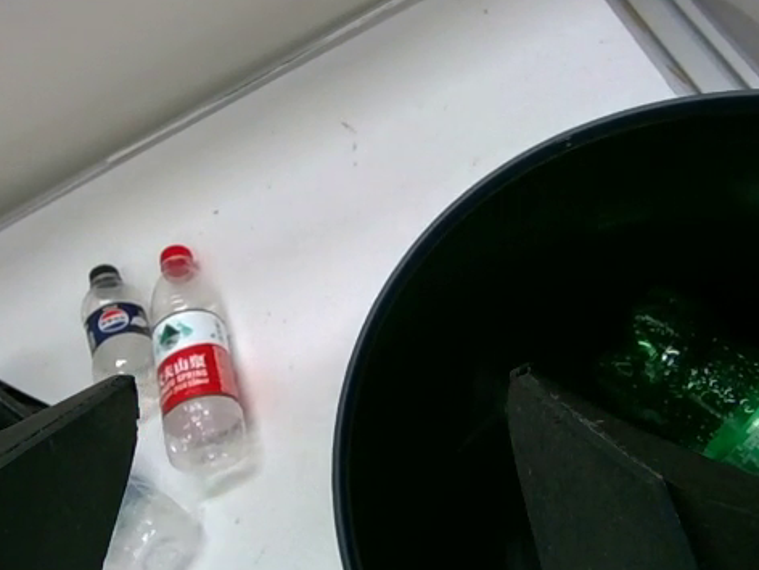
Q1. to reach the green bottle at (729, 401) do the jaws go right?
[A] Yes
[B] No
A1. A

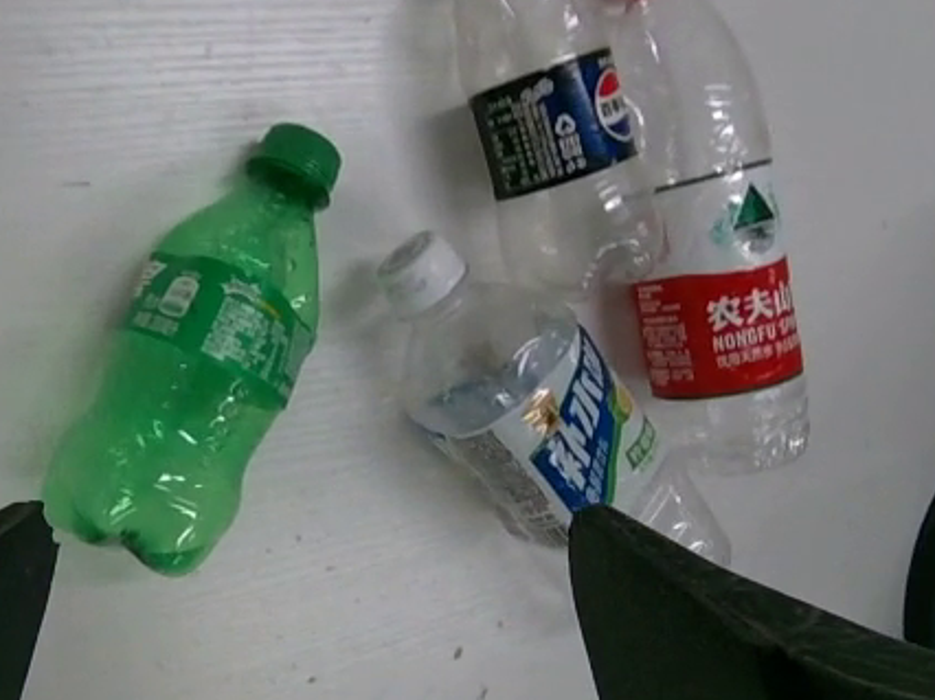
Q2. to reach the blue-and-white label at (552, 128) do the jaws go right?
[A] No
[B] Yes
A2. B

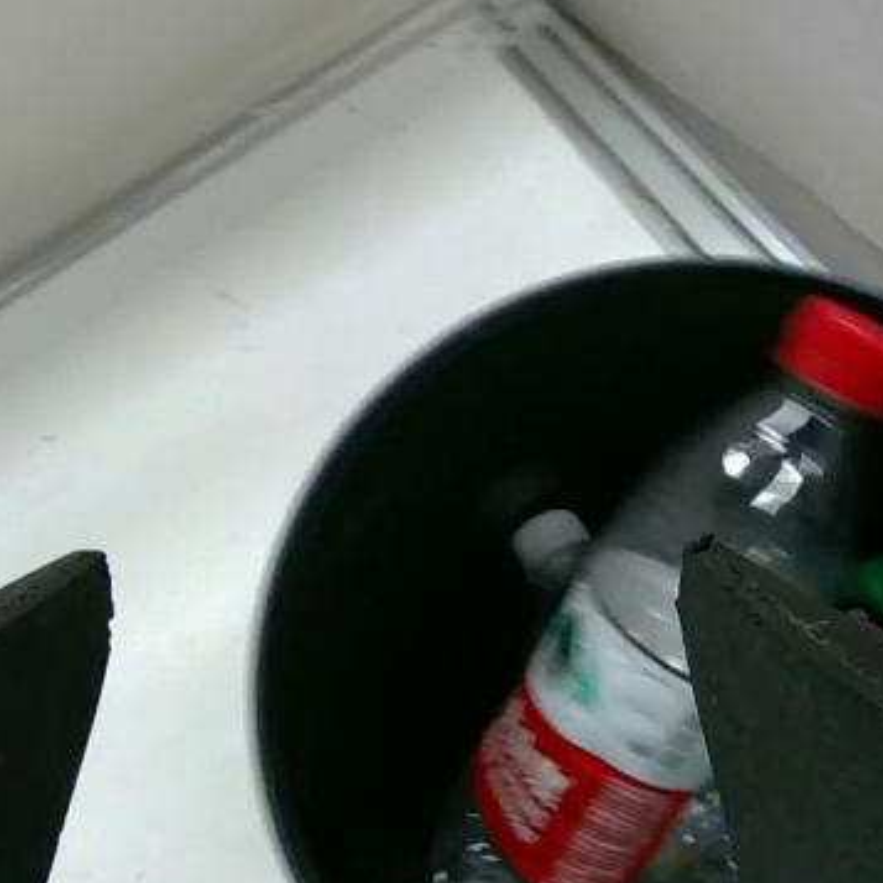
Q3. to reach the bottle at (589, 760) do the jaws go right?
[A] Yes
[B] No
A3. A

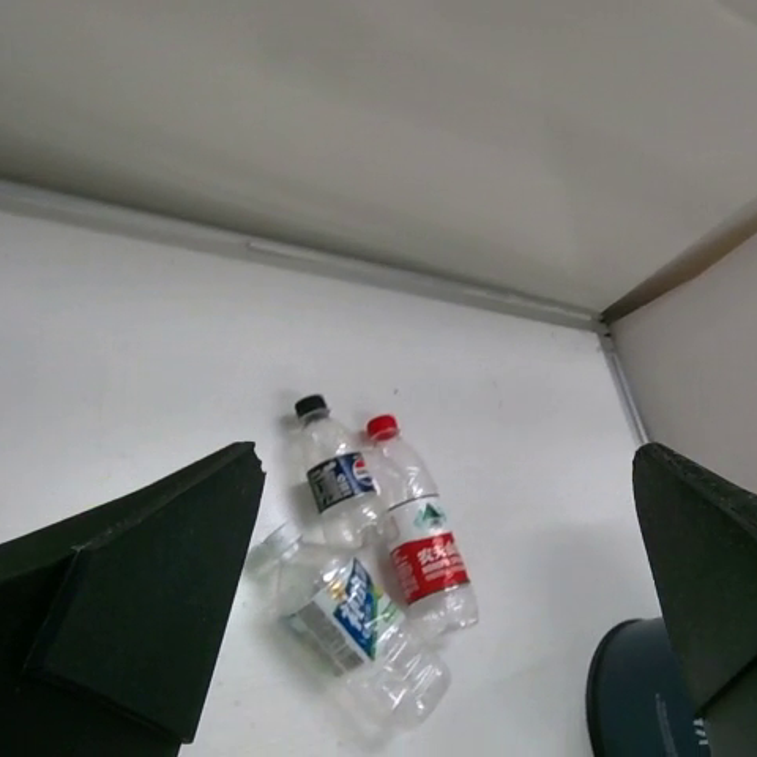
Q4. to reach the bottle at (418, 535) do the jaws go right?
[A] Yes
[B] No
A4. B

